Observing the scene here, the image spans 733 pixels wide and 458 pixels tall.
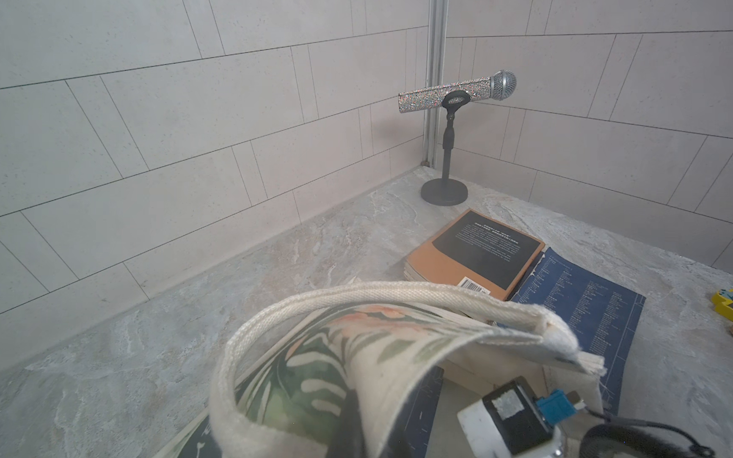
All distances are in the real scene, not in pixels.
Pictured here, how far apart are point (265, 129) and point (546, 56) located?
1.907 ft

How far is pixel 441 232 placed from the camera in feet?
1.664

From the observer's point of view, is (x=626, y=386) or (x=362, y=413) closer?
(x=362, y=413)

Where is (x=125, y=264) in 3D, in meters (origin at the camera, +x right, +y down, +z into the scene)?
(-0.413, 0.058, 0.489)

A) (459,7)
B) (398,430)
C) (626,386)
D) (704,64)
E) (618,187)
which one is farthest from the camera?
(459,7)

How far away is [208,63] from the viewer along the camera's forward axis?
1.511ft

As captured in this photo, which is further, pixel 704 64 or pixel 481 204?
pixel 481 204

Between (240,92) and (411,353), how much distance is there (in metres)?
0.544

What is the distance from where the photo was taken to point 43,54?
35.5 centimetres

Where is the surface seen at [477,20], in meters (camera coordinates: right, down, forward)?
(0.251, -0.441, 0.645)

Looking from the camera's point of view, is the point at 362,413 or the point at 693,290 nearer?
the point at 362,413

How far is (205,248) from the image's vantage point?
562 millimetres

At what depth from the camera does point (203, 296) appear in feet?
1.641

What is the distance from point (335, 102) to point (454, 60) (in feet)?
1.105

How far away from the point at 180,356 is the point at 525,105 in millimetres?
801

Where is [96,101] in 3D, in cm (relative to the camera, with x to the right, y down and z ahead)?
(-37.2, -16.5, 39.8)

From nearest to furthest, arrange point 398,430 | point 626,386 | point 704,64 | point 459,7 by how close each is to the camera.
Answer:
1. point 398,430
2. point 626,386
3. point 704,64
4. point 459,7

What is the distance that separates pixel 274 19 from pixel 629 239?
749mm

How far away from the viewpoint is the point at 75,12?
0.359 metres

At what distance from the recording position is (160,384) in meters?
0.379

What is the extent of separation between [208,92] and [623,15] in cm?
70.3

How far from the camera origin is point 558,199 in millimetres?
665

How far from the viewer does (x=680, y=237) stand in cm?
52.5
